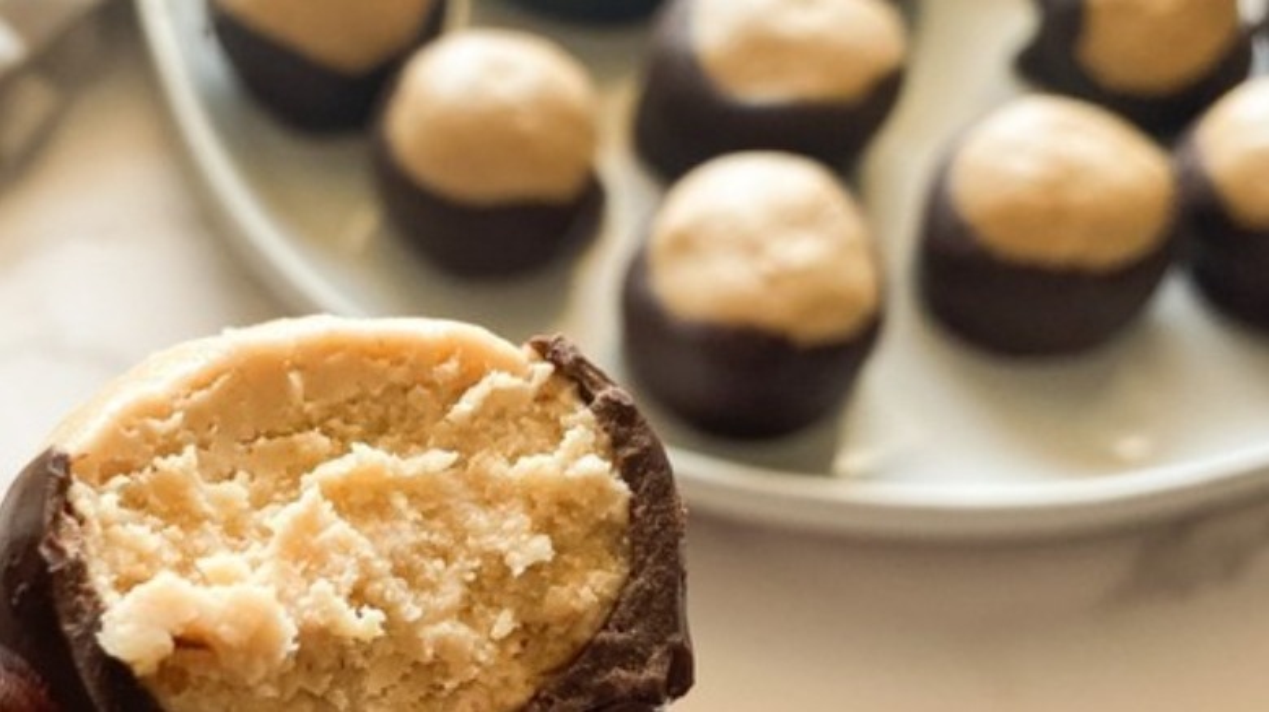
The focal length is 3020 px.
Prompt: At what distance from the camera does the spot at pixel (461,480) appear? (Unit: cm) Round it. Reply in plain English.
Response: I'd estimate 22 cm.

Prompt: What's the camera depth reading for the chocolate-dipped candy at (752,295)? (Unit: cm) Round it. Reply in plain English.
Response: 32 cm or so.

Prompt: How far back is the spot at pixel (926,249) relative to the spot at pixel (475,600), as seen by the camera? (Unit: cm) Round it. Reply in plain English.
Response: Close to 12 cm.

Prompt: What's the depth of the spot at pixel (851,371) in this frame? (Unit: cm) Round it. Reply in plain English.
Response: It's 33 cm away.

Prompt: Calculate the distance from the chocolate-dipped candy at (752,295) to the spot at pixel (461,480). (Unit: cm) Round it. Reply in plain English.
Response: Best guess: 11 cm.

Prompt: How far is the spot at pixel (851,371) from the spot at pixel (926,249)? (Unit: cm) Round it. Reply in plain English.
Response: Roughly 2 cm.

